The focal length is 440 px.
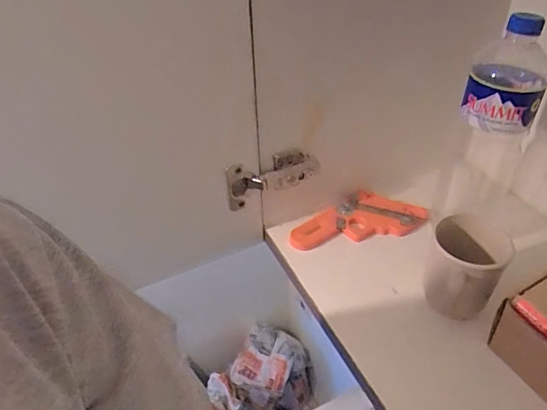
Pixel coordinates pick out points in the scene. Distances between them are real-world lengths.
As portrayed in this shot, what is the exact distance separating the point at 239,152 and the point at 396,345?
0.884 feet

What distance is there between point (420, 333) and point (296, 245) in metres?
0.179

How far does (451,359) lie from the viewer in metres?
0.420

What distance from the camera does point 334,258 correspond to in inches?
20.76

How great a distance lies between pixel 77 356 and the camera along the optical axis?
9.19 inches

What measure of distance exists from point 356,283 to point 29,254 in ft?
1.153

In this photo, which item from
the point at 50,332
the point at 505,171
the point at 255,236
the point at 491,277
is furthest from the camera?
the point at 505,171

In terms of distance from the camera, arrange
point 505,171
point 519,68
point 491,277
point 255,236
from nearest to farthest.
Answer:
1. point 491,277
2. point 519,68
3. point 255,236
4. point 505,171

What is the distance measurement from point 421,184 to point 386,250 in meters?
0.167

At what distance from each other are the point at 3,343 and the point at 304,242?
38.4 centimetres

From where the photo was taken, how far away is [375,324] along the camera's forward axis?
1.512 ft

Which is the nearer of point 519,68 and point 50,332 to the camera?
point 50,332

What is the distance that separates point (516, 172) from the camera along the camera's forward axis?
61.5cm

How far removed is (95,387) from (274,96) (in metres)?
0.349

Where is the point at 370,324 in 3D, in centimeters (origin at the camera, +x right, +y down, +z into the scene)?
(10.4, 12.8, 46.1)

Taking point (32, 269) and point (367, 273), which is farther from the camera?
point (367, 273)

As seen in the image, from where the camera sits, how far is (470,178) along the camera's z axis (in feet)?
2.169

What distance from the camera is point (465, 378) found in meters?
0.407

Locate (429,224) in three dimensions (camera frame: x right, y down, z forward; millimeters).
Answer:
(208, 26, 568)

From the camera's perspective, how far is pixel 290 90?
0.460 metres

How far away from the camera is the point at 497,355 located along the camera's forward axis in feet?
1.333

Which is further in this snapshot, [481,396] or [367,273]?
[367,273]

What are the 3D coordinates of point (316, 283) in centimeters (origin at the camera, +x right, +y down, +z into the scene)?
(5.0, 9.1, 49.9)
